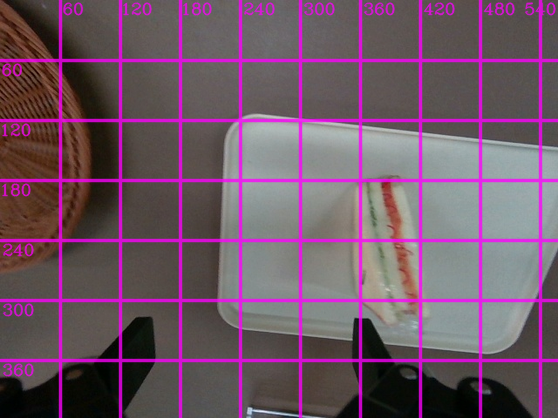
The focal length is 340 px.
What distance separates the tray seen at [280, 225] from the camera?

15.3 inches

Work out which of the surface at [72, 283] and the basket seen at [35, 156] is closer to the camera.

The basket seen at [35, 156]

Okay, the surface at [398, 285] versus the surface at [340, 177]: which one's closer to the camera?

The surface at [398, 285]

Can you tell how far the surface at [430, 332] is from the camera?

17.2 inches

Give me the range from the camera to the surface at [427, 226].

15.1 inches

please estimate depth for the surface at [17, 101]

13.3 inches

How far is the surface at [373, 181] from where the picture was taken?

14.1 inches

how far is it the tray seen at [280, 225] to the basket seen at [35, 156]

10.8 inches

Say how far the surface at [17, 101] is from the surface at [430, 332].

21.2 inches

